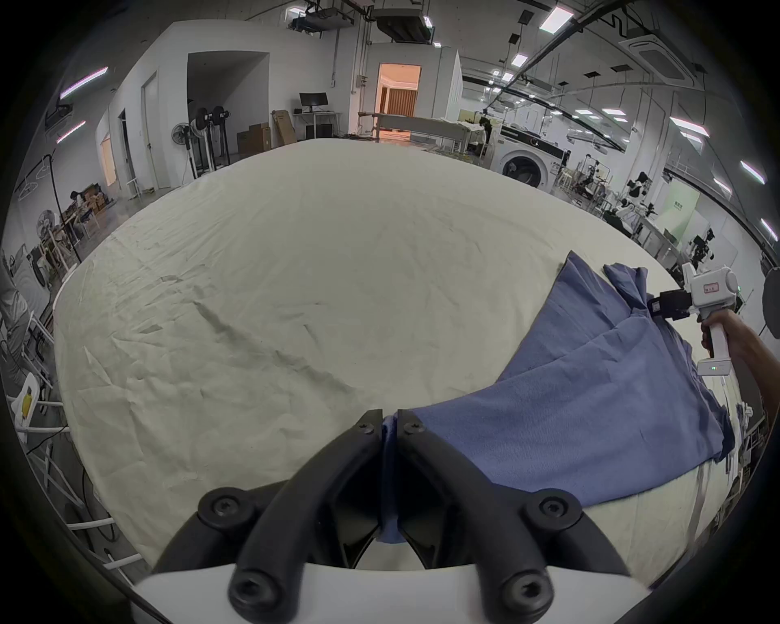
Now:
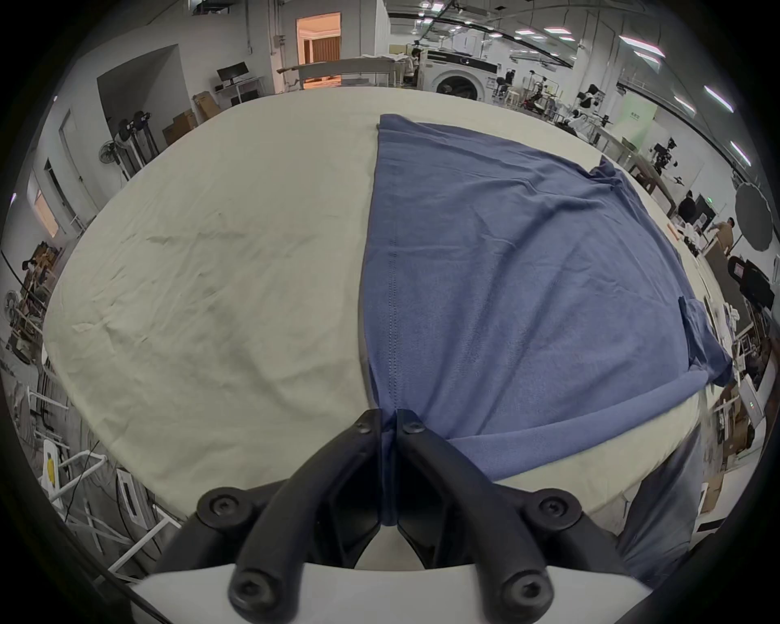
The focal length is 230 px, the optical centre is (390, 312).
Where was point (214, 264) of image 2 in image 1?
[303, 422]
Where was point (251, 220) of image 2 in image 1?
[354, 363]
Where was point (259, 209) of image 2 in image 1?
[363, 345]
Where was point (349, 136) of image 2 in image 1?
[456, 242]
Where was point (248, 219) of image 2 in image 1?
[349, 360]
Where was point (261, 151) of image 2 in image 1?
[353, 228]
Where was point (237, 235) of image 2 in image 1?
[335, 382]
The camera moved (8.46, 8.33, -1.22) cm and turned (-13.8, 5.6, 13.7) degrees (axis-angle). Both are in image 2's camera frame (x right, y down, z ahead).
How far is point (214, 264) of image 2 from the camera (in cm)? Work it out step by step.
Match in image 1: (303, 422)
Lens distortion: too large to triangulate
Depth ≈ 14.0 cm
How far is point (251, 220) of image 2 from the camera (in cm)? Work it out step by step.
Match in image 1: (354, 363)
Lens distortion: too large to triangulate
Depth ≈ 16.4 cm
